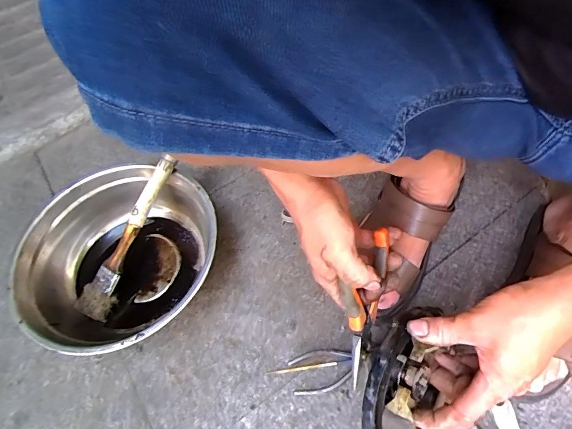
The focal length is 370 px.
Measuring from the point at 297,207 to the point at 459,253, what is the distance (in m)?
0.278

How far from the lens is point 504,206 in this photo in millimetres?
498

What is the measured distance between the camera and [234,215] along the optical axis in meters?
0.568

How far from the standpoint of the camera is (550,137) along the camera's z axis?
309 mm

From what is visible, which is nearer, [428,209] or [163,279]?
[428,209]

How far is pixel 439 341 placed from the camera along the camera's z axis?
1.028 ft

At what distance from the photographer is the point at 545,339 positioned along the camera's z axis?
0.864 feet

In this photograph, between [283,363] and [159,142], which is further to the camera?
[283,363]

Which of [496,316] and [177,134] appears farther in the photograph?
[496,316]

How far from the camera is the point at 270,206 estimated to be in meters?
0.568

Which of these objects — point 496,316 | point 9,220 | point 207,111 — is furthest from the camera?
point 9,220

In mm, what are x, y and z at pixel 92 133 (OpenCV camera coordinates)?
(-335, -141, 672)

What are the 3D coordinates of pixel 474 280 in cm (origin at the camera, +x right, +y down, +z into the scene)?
(24.5, 8.6, 46.3)

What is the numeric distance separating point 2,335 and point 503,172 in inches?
28.10

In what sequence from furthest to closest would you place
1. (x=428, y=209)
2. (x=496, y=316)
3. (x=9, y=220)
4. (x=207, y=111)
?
(x=9, y=220) > (x=428, y=209) > (x=496, y=316) > (x=207, y=111)

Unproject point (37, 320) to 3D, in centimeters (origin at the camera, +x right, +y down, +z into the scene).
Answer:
(-28.7, 12.3, 45.4)

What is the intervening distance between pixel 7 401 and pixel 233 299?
287mm

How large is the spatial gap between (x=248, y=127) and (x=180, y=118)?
0.092 feet

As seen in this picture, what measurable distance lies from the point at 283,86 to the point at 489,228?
1.490 feet

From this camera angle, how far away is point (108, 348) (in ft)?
1.373

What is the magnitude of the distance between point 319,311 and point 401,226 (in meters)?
0.152

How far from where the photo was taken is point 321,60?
5.54 inches

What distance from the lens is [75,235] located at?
1.745ft
